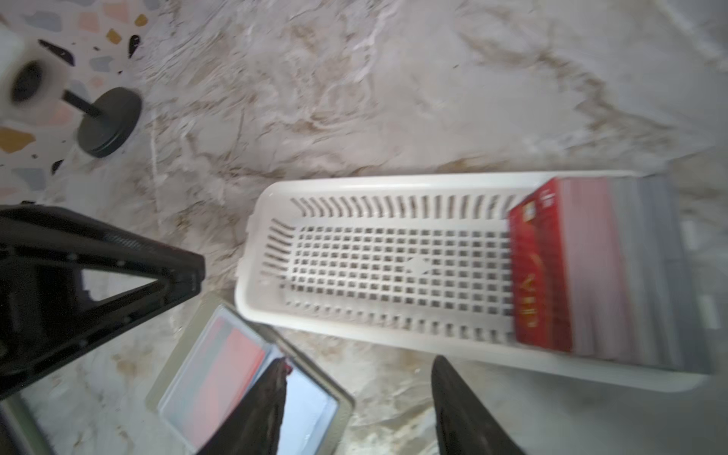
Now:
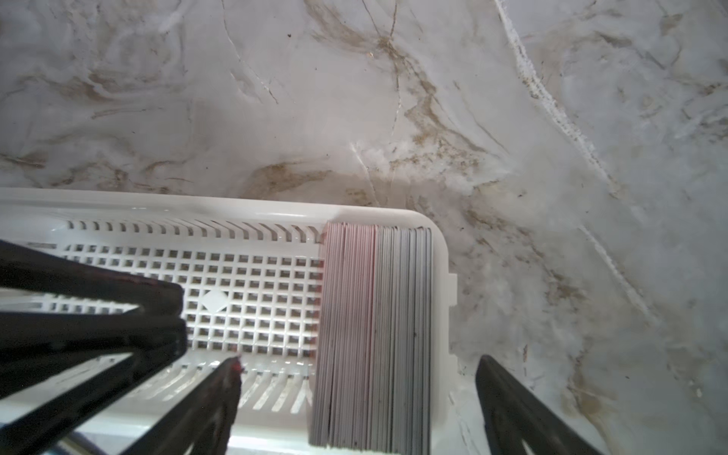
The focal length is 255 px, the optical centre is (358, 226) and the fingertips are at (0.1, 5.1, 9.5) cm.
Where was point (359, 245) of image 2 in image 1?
[592, 192]
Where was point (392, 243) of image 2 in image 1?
[626, 188]
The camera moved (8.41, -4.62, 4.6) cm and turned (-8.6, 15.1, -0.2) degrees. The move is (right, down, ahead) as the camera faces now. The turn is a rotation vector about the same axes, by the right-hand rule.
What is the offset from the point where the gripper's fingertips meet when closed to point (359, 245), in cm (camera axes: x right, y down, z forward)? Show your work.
Match in image 1: (592, 192)
Lens distortion: small
With the camera's turn undone = (592, 192) rotated by (8.6, -15.1, 0.2) degrees = (495, 162)
Disparity in x = 495 − 359 = 136 px
Pixels from centre = 495 − 358 = 137 px
Depth = (focal length × move right − pixels from centre × move ahead) ÷ disparity = (255 × 8.41 − 137 × 4.6) ÷ 136 = (2144.55 − 630.2) ÷ 136 = 1514.35 ÷ 136 = 11.1 cm
Right of the camera = (x − centre x) × depth ÷ focal length = (359 − 358) × 11.1 ÷ 255 = 0.0 cm
Down from the camera = (y − centre y) × depth ÷ focal length = (245 − 226) × 11.1 ÷ 255 = 0.8 cm
From the fingertips = (right, down, depth) − fingertips = (0.0, 0.8, 11.1) − (0.1, 5.1, 9.5) = (-0.1, -4.3, 1.6) cm
Between the fingers? no
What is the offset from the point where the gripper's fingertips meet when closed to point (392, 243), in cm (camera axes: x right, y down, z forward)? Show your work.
Match in image 1: (626, 188)
Lens distortion: small
With the camera's turn undone = (626, 188) rotated by (8.6, -15.1, 0.2) degrees = (519, 160)
Disparity in x = 519 − 392 = 127 px
Pixels from centre = 519 − 358 = 161 px
Depth = (focal length × move right − pixels from centre × move ahead) ÷ disparity = (255 × 8.41 − 161 × 4.6) ÷ 127 = (2144.55 − 740.6) ÷ 127 = 1403.95 ÷ 127 = 11.1 cm
Right of the camera = (x − centre x) × depth ÷ focal length = (392 − 358) × 11.1 ÷ 255 = 1.5 cm
Down from the camera = (y − centre y) × depth ÷ focal length = (243 − 226) × 11.1 ÷ 255 = 0.7 cm
From the fingertips = (right, down, depth) − fingertips = (1.5, 0.7, 11.1) − (0.1, 5.1, 9.5) = (1.4, -4.4, 1.6) cm
Between the fingers? no
